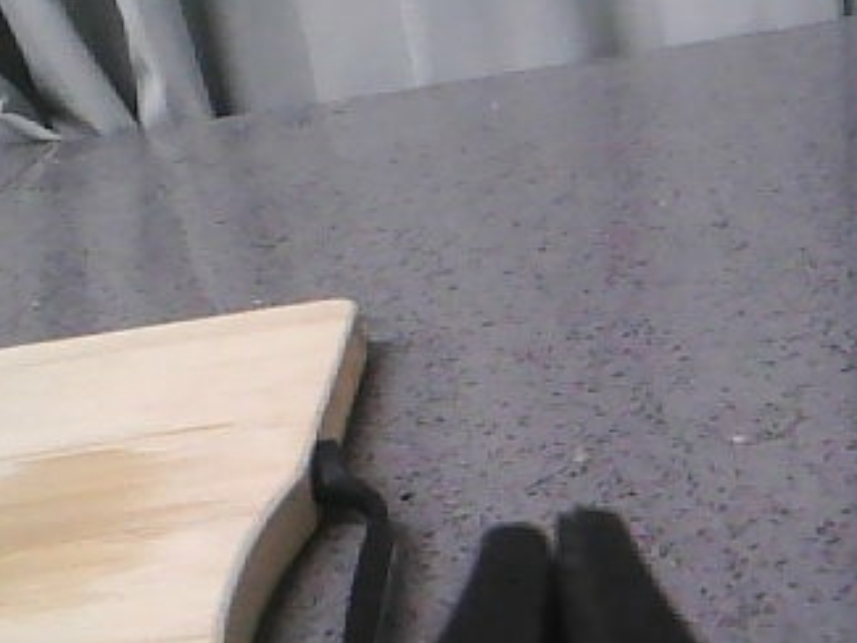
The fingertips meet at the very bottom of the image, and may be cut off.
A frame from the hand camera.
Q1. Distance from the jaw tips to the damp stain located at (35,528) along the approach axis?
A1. 15.7 cm

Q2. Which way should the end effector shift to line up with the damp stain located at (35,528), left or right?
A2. left

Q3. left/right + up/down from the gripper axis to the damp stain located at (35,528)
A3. left by 11.6 cm / down by 8.9 cm

